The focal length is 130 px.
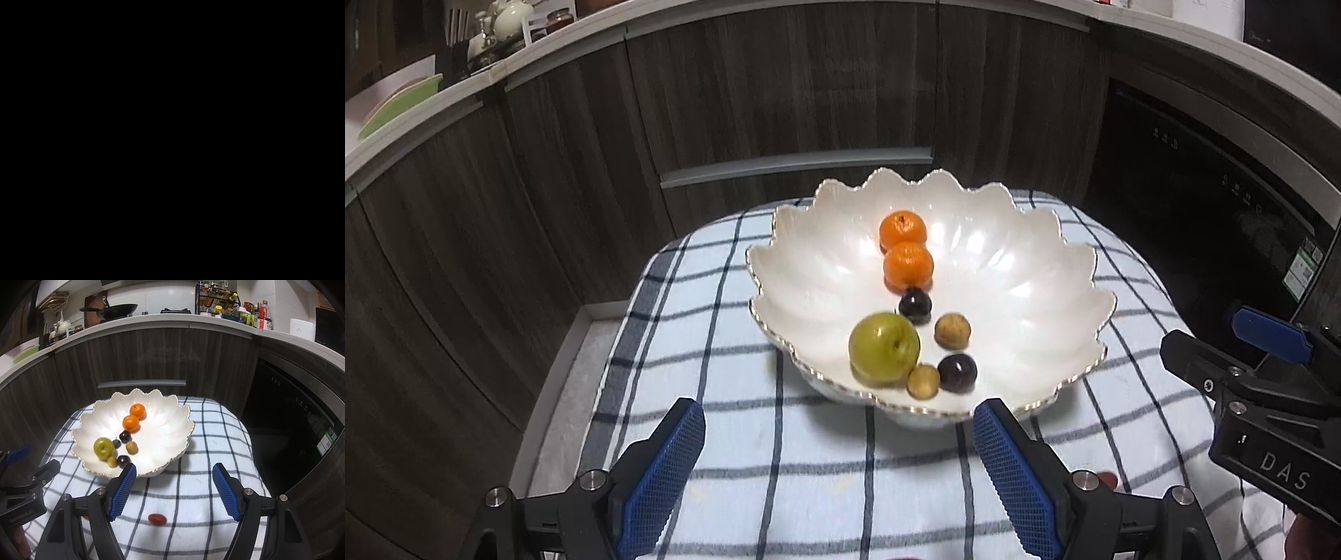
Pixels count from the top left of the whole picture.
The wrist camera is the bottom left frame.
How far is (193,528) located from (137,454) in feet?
0.608

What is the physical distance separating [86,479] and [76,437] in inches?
3.79

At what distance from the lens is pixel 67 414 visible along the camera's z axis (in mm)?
852

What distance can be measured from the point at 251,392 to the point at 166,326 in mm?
598

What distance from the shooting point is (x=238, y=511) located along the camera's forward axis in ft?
0.198

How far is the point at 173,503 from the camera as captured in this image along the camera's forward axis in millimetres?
204

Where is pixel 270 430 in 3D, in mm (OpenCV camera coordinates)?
(456, 11, 518)

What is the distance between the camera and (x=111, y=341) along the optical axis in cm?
56.3

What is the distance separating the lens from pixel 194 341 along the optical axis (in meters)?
0.571

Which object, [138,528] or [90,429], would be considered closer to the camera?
[138,528]

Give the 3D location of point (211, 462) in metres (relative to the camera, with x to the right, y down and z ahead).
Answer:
(0.078, 0.072, 0.269)

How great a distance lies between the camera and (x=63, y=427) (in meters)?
0.329

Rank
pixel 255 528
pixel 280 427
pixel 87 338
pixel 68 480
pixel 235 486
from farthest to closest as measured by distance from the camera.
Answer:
pixel 87 338 > pixel 280 427 > pixel 68 480 > pixel 235 486 > pixel 255 528

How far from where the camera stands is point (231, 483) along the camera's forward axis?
0.273ft

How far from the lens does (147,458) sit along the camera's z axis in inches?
10.64

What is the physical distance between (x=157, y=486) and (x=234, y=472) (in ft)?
0.508

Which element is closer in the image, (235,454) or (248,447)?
(235,454)
